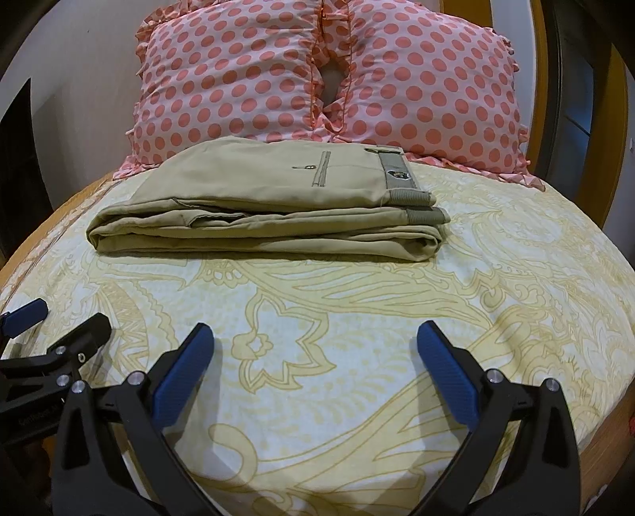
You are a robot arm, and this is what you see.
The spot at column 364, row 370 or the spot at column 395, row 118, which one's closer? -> spot at column 364, row 370
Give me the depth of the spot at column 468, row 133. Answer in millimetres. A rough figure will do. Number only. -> 326
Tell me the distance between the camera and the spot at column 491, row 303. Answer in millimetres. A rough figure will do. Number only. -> 114
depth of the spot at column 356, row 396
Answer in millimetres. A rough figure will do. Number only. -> 82
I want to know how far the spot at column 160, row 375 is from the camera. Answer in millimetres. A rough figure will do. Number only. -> 62
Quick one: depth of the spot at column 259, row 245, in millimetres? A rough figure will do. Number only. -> 150
